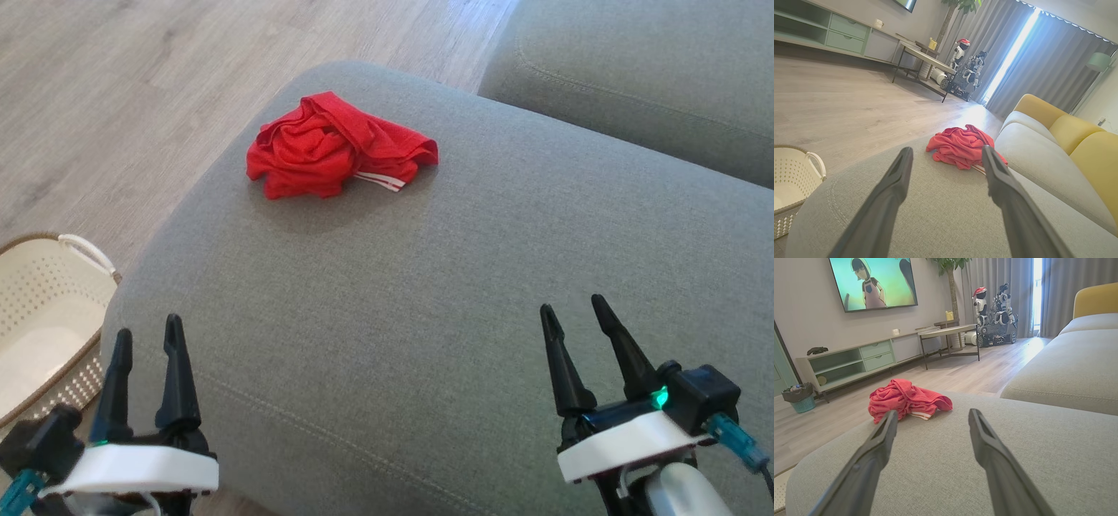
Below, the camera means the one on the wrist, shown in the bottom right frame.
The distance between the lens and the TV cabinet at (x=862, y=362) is 6.7 feet.
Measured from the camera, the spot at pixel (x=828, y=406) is 5.5 feet away.
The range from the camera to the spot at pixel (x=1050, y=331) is 10.9 feet.
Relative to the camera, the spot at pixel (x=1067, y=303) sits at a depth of 10.1 feet.
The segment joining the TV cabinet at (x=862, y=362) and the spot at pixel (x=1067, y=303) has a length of 10.8 feet.
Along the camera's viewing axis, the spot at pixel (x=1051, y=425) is 1.1 feet out.
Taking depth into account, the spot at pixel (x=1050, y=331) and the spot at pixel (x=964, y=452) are 12.2 feet apart.
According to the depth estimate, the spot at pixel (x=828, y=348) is 6.5 feet from the camera.
